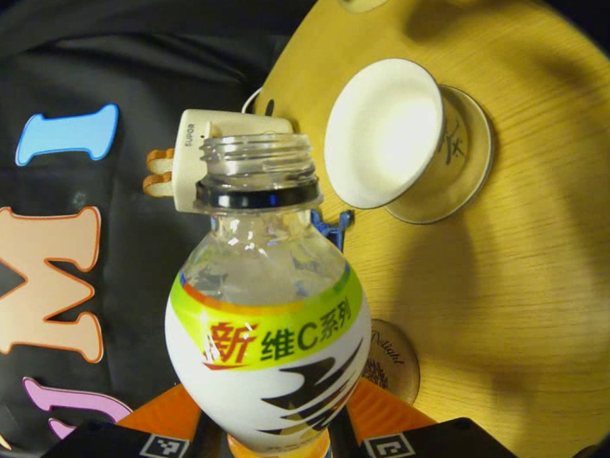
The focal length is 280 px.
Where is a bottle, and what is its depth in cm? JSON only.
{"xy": [266, 311], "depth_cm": 6.8}
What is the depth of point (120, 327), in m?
0.517
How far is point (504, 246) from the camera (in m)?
0.100
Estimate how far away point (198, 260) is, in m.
0.081
